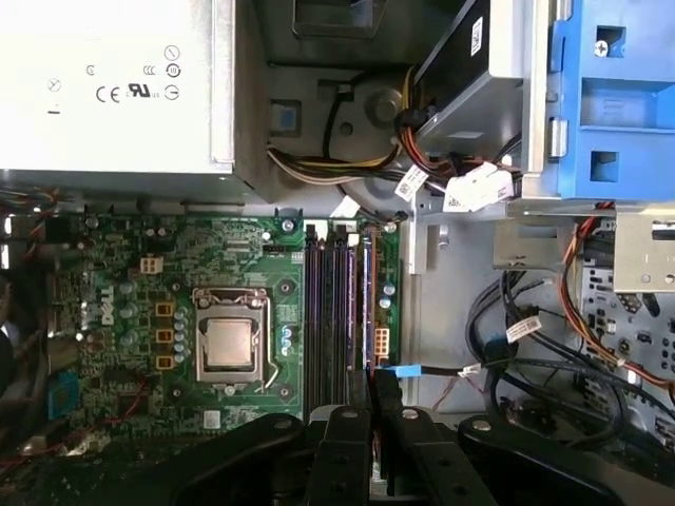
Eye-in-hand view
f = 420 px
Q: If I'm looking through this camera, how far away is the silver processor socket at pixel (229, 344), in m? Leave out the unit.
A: 0.289
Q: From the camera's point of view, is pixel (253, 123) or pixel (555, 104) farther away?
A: pixel (253, 123)
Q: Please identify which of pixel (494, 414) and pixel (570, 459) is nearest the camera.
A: pixel (570, 459)
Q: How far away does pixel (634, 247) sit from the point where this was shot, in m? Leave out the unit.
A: 0.159
